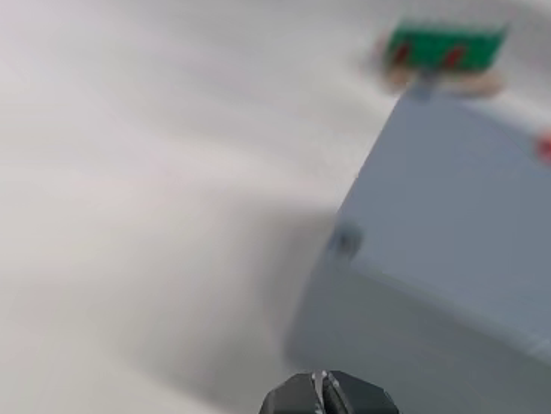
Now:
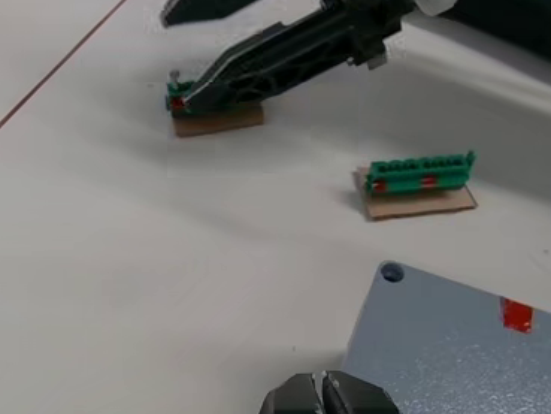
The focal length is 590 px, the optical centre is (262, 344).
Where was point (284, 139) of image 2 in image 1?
[304, 2]
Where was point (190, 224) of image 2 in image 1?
[195, 71]
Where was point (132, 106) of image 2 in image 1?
out of view
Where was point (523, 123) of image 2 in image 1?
out of view
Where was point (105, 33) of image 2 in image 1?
out of view
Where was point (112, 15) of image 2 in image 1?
out of view
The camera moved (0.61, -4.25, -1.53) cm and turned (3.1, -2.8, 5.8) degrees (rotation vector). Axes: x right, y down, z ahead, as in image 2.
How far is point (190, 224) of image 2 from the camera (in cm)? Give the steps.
Same point in image 1: (195, 71)
Lens distortion: small
Without the rotation = (195, 71) rotated by (-3.1, 2.8, -5.8) degrees = (200, 117)
Disparity in y = 117 − 224 = -107 px
Pixels from centre = 117 − 344 = -227 px
Depth = (focal length × move down − pixels from centre × move ahead) / disparity = (590 × (-4.25) − (-227) × (-1.53)) / (-107) = (-2507.5 − 347.31) / (-107) = -2854.81 / (-107) = 26.7 cm
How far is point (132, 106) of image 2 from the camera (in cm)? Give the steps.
Same point in image 1: out of view, so can't triangulate
Depth ≈ 29.6 cm
